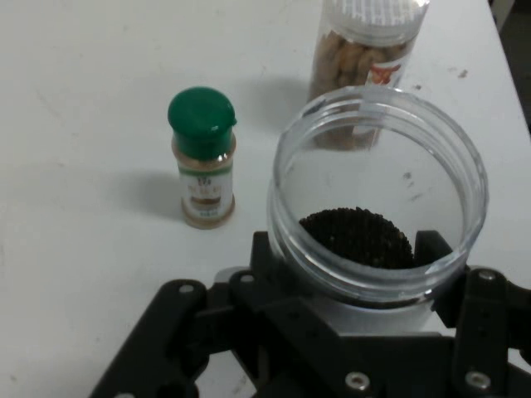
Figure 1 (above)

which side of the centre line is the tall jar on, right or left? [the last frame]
right

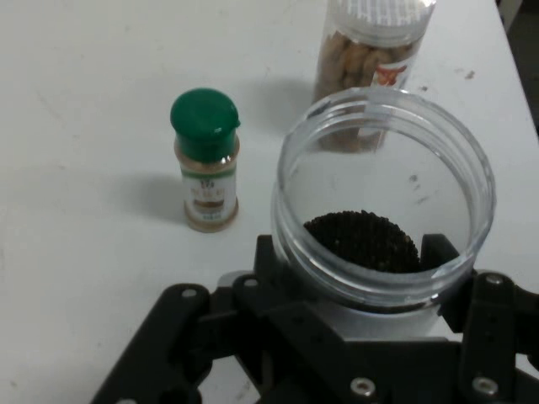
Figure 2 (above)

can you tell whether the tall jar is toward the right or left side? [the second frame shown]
right

